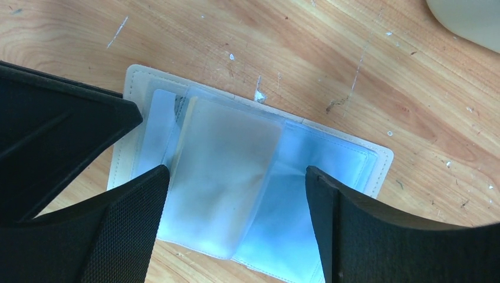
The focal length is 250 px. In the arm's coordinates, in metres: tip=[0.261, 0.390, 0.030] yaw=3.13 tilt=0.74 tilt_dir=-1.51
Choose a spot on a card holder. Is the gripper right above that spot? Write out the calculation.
Card holder: pixel (236, 148)
Spot straight below the gripper: (238, 170)
Error right in the picture ≈ -0.001 m
Error up in the picture ≈ 0.014 m
Picture right, in the arm's axes = (cos(yaw), sin(yaw)) = (cos(3.13), sin(3.13)) = (-1.000, 0.012)
Picture up, in the arm's axes = (-sin(yaw), cos(yaw)) = (-0.012, -1.000)
Move = error right * picture right + error up * picture up = -0.001 * (-1.000, 0.012) + 0.014 * (-0.012, -1.000) = (0.001, -0.014) m
Goal = tip + move = (0.261, 0.390) + (0.001, -0.014) = (0.262, 0.376) m
Distance to move = sqrt(0.001^2 + (-0.014)^2) = 0.014 m
Lined up (within 0.02 m)? 0.014 < 0.02, so yes
